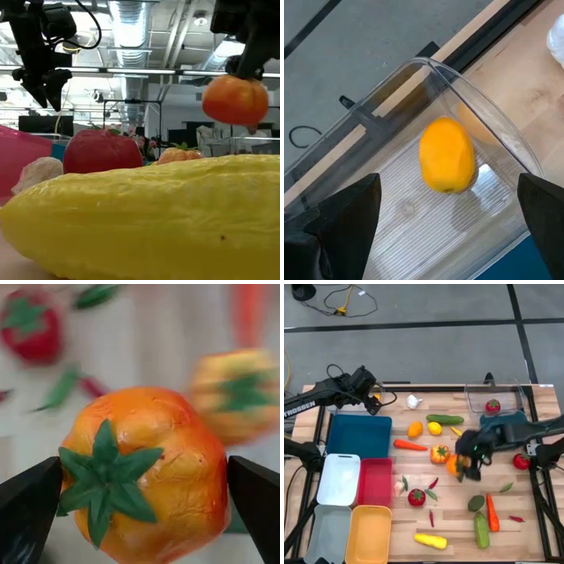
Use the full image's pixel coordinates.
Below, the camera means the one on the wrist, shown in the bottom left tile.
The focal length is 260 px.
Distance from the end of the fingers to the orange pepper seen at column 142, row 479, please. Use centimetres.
2.0
